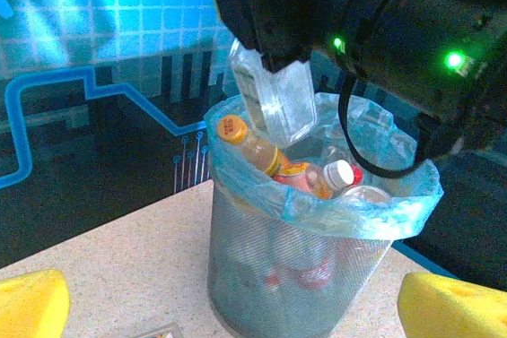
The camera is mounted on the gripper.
Input: Which would a tape measure from the camera show a smaller reading for, the white cap at 341,172 or the held bottle at 276,96?
Output: the held bottle
Input: Turning the picture a quarter turn clockwise, is the white cap at 341,172 then below or above the orange cap at 231,129?
Output: below
Input: If a radar at the camera scanned the scene, which of the held bottle at 276,96 or the orange cap at 231,129 would give the longer echo delay?
Output: the orange cap
Input: Because of the white cap at 341,172, which side of the frame is the risky lane, right or left?
Output: right
